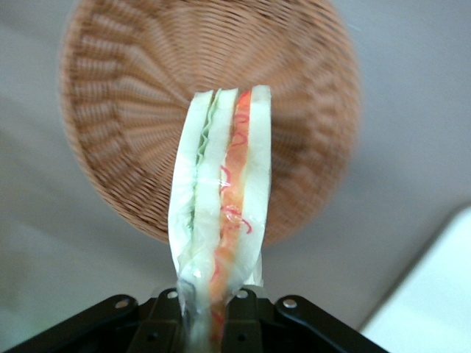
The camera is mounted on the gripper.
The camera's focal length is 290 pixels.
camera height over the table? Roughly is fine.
The camera is at 31 cm.
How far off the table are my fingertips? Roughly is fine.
I'd estimate 18 cm.
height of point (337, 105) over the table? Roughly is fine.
Its height is 5 cm.
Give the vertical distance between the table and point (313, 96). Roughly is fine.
Its height is 2 cm.
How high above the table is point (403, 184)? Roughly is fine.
It's 0 cm up.
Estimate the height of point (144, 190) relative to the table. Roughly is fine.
It's 3 cm up.
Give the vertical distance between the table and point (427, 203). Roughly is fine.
Its height is 0 cm.
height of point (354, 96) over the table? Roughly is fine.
Its height is 6 cm.
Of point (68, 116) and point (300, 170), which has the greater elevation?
Point (68, 116) is higher.
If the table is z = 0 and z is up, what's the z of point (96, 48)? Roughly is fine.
Its height is 4 cm.
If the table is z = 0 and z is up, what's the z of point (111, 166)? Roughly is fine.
Its height is 3 cm.
